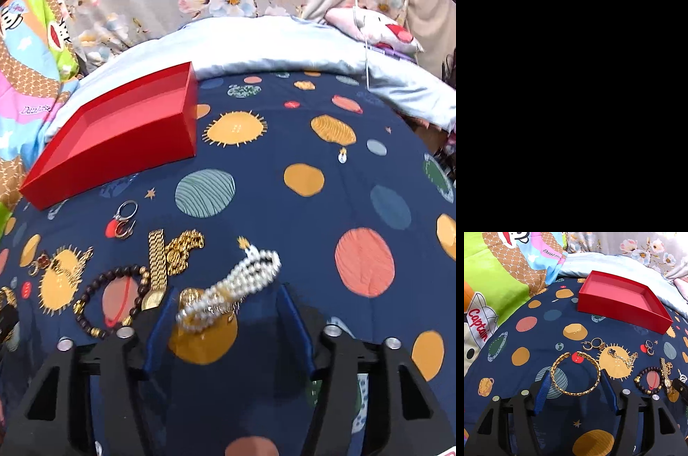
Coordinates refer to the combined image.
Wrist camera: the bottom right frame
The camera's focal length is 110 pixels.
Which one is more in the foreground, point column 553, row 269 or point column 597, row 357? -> point column 597, row 357
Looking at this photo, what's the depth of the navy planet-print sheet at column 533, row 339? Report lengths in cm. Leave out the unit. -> 19
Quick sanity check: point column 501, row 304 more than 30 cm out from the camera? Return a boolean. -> False
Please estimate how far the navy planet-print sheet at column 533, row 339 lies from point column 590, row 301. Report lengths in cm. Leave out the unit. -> 14
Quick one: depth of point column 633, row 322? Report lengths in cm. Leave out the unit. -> 22
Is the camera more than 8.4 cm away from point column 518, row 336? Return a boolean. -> True
